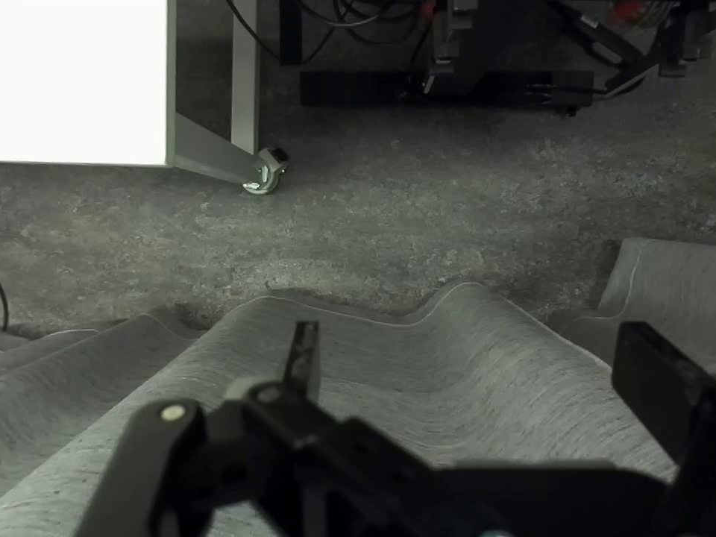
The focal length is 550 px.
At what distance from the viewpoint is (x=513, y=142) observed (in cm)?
123.0

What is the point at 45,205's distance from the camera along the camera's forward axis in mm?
1294

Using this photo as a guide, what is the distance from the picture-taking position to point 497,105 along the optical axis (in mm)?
1188

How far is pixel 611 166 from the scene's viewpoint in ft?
4.043

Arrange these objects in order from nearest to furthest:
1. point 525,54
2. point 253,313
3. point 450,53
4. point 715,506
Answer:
point 715,506 < point 450,53 < point 253,313 < point 525,54

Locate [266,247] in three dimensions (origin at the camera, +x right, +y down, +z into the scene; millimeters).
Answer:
(-212, -49, 1268)

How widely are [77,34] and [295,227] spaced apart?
0.793m

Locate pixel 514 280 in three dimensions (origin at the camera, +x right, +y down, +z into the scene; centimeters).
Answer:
(36.1, 2.9, 126.4)

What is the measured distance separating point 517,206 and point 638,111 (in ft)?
1.106

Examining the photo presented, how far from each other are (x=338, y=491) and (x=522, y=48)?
4.185ft

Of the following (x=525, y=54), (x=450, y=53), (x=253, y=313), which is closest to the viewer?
(x=450, y=53)

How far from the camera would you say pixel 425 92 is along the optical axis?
1.113 metres

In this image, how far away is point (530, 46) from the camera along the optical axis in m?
1.195

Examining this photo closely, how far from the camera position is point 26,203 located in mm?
1298

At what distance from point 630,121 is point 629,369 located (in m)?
1.249

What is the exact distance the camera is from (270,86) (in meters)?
1.230

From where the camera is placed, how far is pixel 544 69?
3.938 feet

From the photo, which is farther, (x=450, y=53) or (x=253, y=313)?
(x=253, y=313)

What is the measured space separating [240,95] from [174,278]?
1.549 feet

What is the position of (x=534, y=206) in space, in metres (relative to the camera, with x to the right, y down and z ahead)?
(0.401, -0.140, 1.245)

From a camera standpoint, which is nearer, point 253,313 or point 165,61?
point 165,61

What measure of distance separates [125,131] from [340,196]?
0.780 meters
